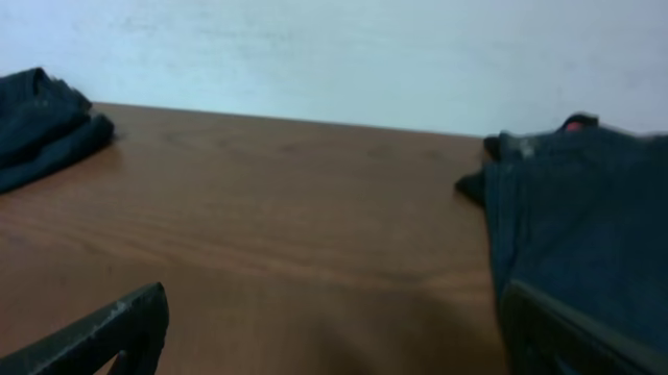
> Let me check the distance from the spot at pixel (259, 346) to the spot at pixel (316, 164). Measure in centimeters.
28.2 cm
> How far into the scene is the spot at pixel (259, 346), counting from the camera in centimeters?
27.1 cm
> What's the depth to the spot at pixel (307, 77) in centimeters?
56.7 cm
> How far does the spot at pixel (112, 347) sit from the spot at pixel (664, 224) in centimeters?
46.3 cm
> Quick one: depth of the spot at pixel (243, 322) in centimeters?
28.8 cm
